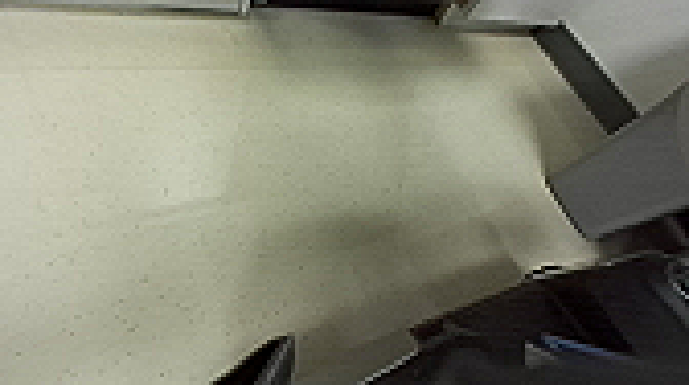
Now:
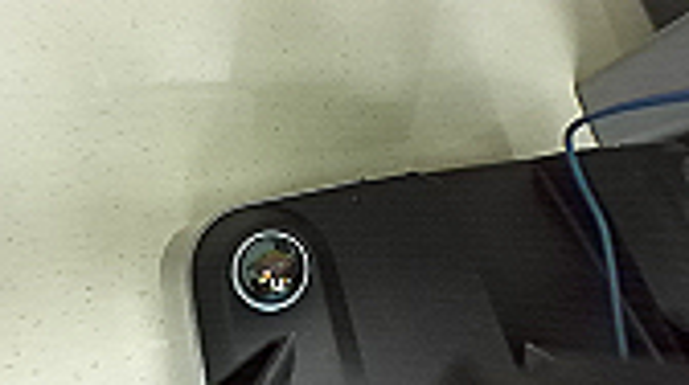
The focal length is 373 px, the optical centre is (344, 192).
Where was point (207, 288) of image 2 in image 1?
out of view
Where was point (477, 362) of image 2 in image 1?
out of view
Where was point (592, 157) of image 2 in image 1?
[590, 280]
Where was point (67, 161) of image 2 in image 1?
[118, 335]
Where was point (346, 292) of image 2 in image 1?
out of view
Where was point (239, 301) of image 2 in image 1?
out of view
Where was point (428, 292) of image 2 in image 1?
out of view
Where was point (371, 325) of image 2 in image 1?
out of view
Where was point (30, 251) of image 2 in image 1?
out of view
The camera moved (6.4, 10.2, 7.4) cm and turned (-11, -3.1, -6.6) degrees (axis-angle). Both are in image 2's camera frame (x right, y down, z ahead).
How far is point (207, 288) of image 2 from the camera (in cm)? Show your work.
Same point in image 1: out of view, so can't triangulate
Depth ~ 24.6 cm
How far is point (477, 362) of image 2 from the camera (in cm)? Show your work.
Same point in image 1: out of view, so can't triangulate
Depth ~ 28.7 cm
